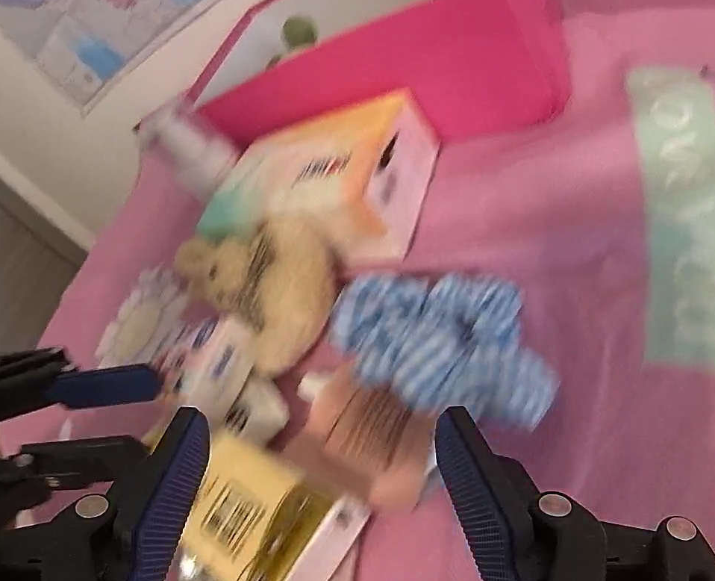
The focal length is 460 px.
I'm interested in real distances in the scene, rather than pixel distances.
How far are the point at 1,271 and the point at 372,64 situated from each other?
148.8 cm

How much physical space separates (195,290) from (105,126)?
0.720 meters

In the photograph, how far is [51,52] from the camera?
0.609 meters

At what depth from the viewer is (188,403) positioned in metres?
0.192

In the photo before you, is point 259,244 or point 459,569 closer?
point 459,569

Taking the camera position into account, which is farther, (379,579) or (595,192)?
(595,192)

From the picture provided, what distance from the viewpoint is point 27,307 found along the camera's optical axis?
123.3 cm

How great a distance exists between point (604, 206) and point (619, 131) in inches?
1.91

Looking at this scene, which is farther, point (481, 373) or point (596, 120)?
point (596, 120)

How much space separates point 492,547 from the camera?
73 mm

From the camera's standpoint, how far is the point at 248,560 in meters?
0.134

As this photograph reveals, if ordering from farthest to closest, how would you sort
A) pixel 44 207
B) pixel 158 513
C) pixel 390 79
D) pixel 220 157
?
pixel 44 207 → pixel 220 157 → pixel 390 79 → pixel 158 513

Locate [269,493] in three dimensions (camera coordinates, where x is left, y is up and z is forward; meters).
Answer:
(0.030, -0.072, 0.150)

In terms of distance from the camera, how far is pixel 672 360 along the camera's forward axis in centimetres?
13.2

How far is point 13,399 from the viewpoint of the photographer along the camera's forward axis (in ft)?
0.562

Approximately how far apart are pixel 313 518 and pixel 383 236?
13.2 cm

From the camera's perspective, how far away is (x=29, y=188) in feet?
4.016

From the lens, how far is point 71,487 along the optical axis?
0.134 metres

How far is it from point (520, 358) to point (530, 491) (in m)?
0.063

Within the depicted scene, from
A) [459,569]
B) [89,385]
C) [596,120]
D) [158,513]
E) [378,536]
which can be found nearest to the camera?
[158,513]

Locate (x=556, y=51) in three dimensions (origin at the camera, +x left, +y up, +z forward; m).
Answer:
(-0.117, 0.137, 0.222)

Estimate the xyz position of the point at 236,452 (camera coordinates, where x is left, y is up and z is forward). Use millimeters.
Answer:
(46, -62, 165)

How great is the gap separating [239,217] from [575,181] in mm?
178
